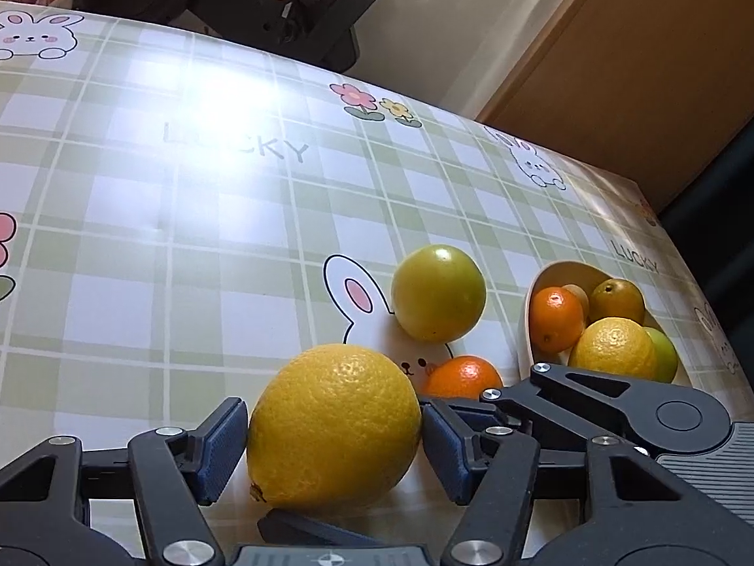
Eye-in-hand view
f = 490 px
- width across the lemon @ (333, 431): 51 mm.
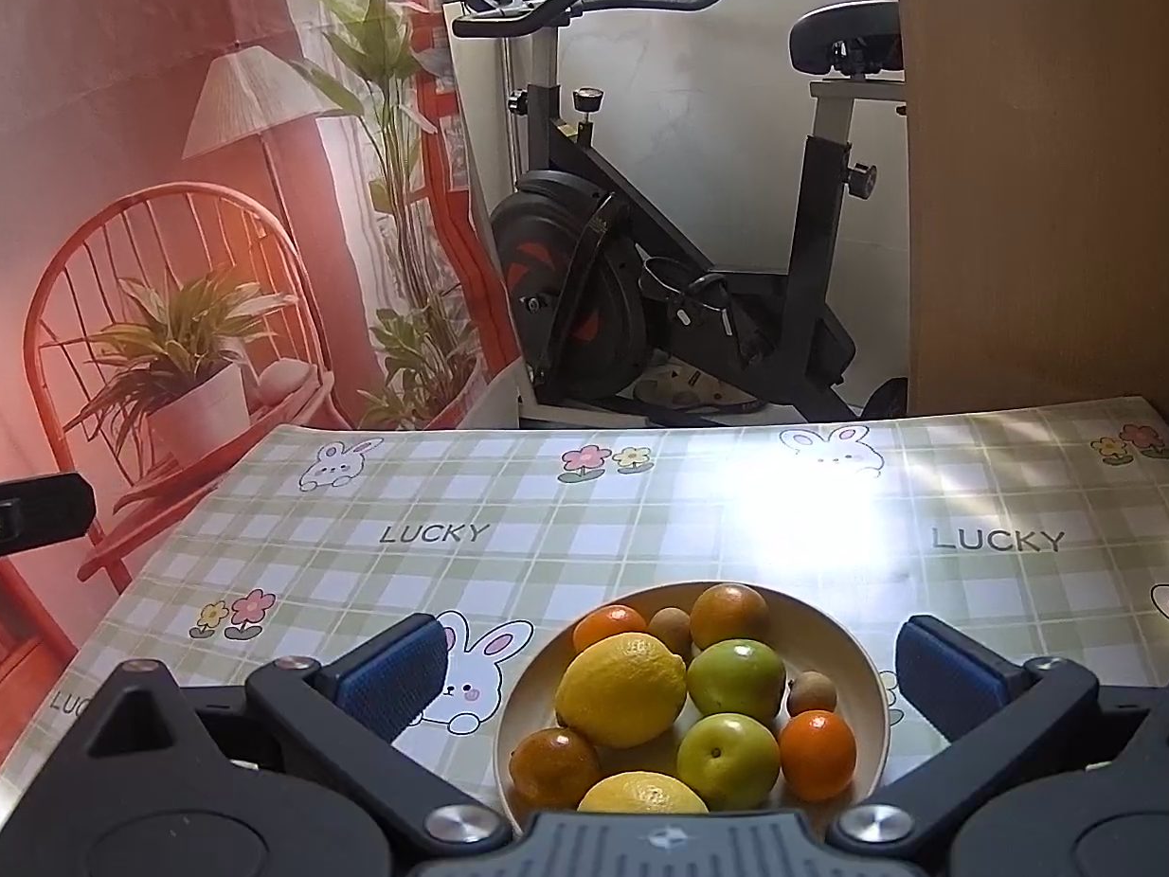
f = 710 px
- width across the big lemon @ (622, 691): 57 mm.
